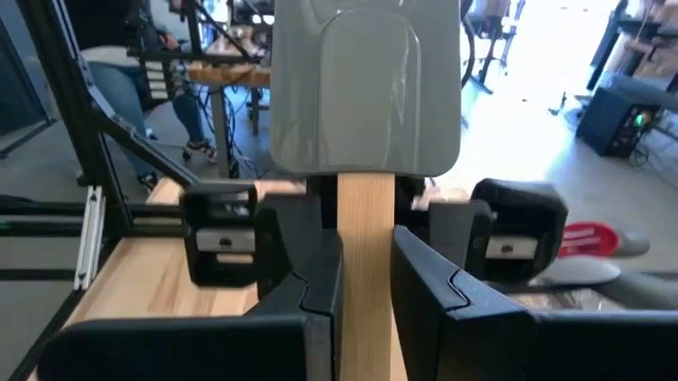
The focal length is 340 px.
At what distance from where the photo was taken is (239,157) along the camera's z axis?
7.367 feet

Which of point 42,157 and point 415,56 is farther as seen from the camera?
point 42,157

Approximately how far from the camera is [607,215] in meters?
2.289

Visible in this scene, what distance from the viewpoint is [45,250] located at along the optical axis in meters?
0.555

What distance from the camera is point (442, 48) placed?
0.084 metres

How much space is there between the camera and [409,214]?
0.166 metres

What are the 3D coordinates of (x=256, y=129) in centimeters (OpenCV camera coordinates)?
(-61.9, -45.7, 266.5)

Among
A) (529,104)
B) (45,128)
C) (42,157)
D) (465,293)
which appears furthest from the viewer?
(529,104)

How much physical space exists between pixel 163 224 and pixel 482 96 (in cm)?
445.8

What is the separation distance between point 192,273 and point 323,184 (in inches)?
3.23

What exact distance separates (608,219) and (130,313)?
107.14 inches

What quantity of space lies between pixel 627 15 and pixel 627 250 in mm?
4408

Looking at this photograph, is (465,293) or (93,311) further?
(93,311)

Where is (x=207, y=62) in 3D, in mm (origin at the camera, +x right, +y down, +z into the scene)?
(-569, -551, 1503)

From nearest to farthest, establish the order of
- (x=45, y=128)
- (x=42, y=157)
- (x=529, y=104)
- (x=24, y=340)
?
(x=24, y=340)
(x=42, y=157)
(x=45, y=128)
(x=529, y=104)

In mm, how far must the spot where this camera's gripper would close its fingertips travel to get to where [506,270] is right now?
114

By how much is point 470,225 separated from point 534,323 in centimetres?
11.7

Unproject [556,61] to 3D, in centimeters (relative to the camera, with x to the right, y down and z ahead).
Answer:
(277.9, -160.7, 432.2)

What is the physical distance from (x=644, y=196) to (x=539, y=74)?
2.565 meters

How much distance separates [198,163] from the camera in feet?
7.167

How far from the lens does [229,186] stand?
16.8cm

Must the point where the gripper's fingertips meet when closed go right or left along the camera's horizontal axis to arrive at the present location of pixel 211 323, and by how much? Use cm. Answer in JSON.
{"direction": "left", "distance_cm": 2.3}

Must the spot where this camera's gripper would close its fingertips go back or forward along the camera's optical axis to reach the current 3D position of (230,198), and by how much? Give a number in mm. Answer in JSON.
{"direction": "forward", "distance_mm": 61}

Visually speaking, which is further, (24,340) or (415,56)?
(24,340)

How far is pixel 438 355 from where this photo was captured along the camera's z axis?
6.4cm

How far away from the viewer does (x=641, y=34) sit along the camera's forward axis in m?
3.241

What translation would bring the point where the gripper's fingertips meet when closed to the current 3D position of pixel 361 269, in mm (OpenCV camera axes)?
(-3, 5, -8)
